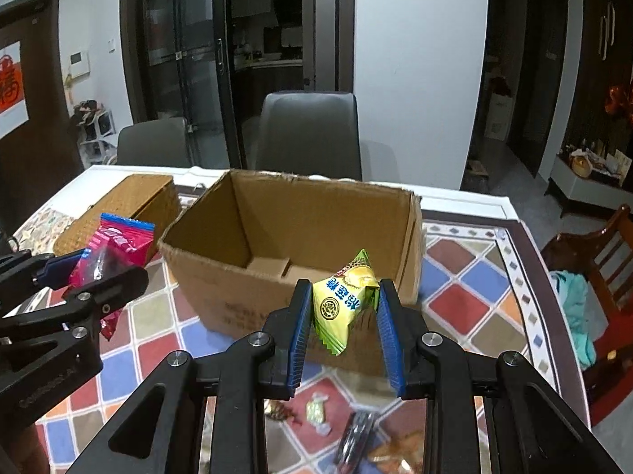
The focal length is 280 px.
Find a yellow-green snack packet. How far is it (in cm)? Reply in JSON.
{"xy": [351, 289], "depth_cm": 10.8}
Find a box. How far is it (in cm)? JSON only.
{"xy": [259, 232], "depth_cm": 37.5}
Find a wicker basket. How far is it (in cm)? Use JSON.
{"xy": [147, 198], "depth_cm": 38.9}
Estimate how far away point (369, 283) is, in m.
0.110
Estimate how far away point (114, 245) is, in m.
0.117
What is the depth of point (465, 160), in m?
1.316
